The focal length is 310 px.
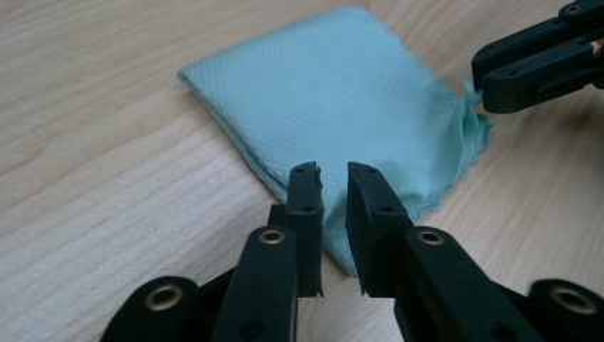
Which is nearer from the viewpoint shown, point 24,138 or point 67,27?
point 24,138

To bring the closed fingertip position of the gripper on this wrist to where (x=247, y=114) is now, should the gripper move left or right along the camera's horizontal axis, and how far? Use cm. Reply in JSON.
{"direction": "left", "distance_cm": 3.6}

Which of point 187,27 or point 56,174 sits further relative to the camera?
point 187,27

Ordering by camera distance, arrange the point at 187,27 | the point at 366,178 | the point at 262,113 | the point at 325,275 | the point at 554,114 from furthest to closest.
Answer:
the point at 554,114
the point at 187,27
the point at 262,113
the point at 325,275
the point at 366,178

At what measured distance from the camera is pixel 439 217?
14.5 centimetres

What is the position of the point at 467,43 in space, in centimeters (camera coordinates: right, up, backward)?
(12.0, 9.3, -22.3)

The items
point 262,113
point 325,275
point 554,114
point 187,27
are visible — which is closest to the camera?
point 325,275

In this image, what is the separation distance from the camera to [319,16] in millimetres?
188

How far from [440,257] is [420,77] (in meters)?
0.149

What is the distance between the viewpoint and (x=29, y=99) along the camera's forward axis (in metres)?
0.137

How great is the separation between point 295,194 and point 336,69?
0.361 ft

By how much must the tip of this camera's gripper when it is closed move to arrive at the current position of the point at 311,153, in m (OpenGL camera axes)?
(-0.006, 0.016, -0.024)

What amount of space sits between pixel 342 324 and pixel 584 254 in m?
0.129

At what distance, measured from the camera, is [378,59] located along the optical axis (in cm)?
18.1

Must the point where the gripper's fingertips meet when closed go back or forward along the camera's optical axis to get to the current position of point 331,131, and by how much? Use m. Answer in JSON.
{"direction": "forward", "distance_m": 0.040}

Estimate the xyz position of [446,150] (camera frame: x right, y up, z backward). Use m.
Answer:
(0.075, 0.011, -0.161)

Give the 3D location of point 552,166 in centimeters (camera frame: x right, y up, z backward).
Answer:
(14.4, 0.3, -17.6)

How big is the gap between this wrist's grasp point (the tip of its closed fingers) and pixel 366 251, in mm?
39

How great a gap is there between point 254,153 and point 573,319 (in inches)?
4.57

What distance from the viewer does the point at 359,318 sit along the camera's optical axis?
0.117 meters

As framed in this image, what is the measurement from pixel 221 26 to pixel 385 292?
0.172 metres

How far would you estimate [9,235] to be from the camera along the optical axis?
0.359 feet

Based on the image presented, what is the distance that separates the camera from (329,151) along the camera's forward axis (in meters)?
0.141

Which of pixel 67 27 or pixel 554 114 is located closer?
pixel 67 27

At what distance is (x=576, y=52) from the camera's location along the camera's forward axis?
12.9 centimetres

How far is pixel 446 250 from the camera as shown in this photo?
6.5 centimetres

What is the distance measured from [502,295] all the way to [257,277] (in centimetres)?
4.3
